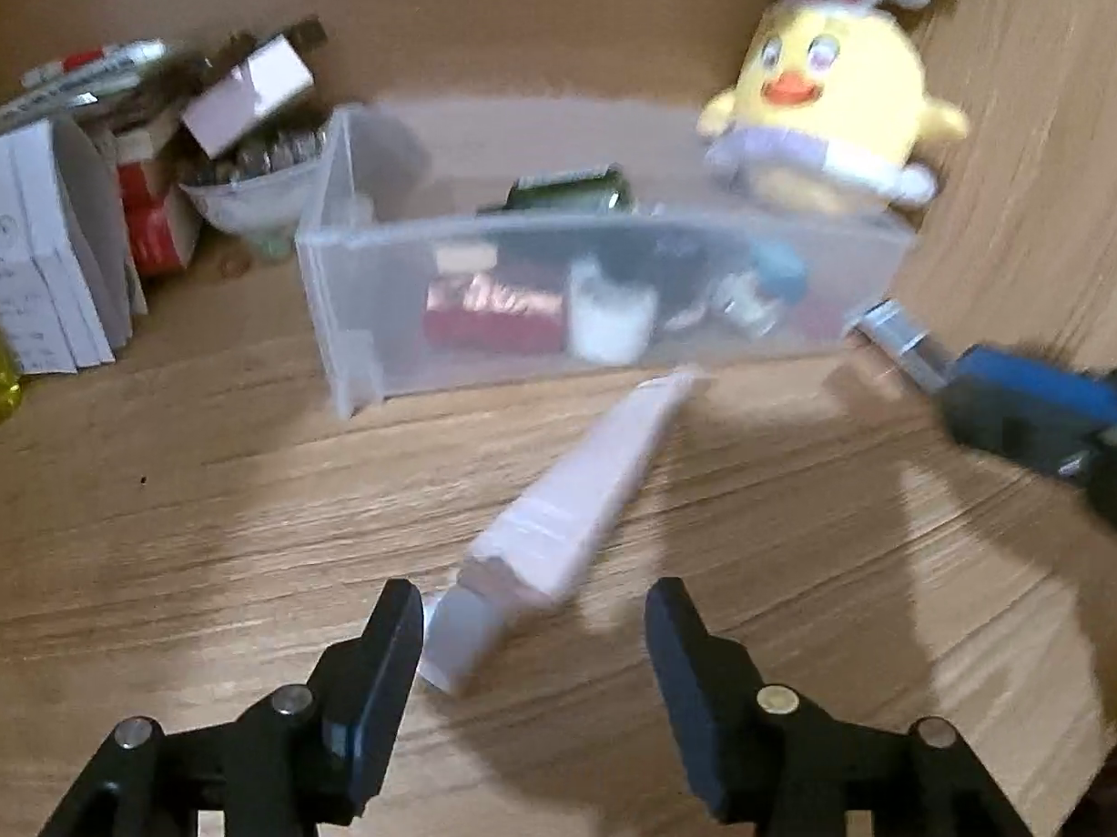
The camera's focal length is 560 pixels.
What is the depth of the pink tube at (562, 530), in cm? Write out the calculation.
Physical size ≈ 3.0 cm
Edge pixels: (523, 491), (592, 560)
Size in pixels = sqrt((592 - 523)^2 + (560 - 491)^2) = 98 px
Distance from the camera = focal length * physical size / size in pixels = 560 * 3.0 / 98 = 17.1 cm
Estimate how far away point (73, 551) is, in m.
0.156
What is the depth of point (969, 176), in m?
0.281
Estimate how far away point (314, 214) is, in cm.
15.8
